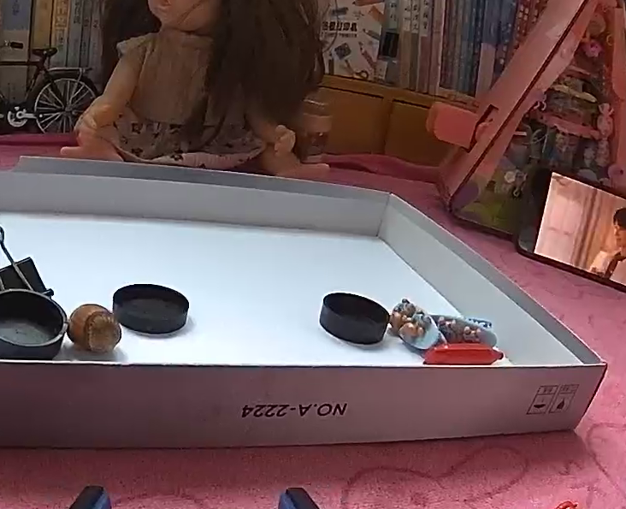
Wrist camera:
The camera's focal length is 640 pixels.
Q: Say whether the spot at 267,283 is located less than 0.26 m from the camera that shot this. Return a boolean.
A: false
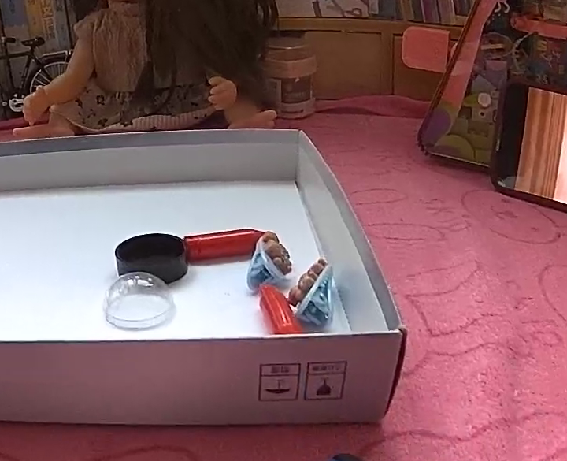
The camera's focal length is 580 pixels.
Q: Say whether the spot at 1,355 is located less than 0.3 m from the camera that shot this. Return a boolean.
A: true
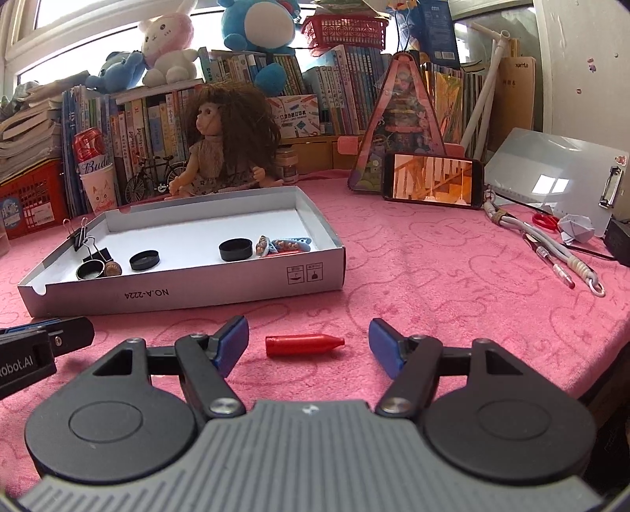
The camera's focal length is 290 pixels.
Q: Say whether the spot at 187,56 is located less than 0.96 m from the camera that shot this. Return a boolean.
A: true
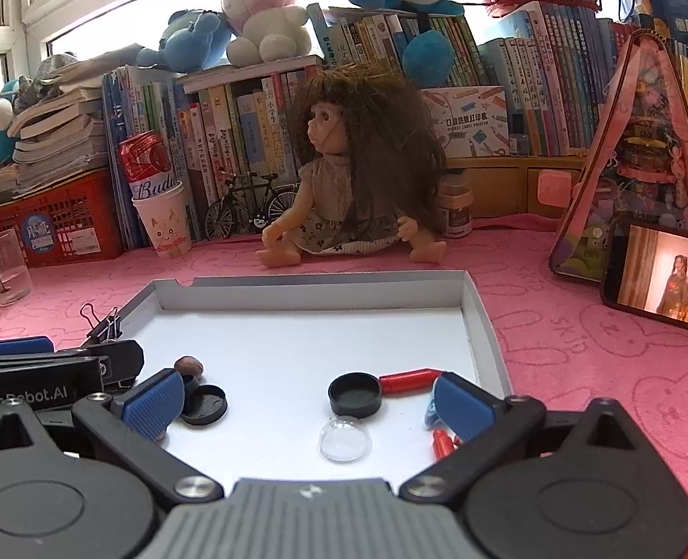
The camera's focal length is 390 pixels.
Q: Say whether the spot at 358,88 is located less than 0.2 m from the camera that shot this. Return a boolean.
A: false
